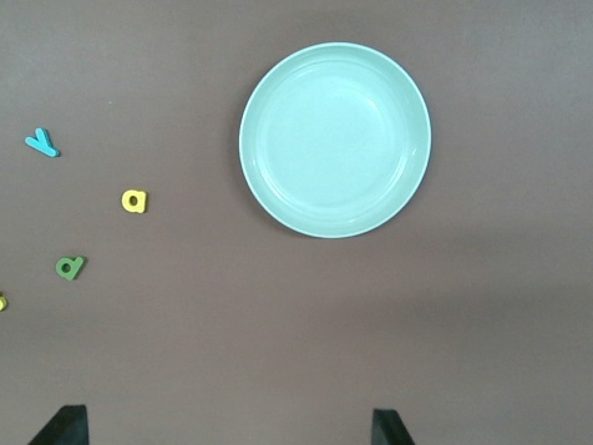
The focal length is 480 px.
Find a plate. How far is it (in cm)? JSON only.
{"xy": [335, 130], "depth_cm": 51.6}
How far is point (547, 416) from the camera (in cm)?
60.1
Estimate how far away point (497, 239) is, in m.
0.548
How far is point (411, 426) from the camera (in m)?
0.606
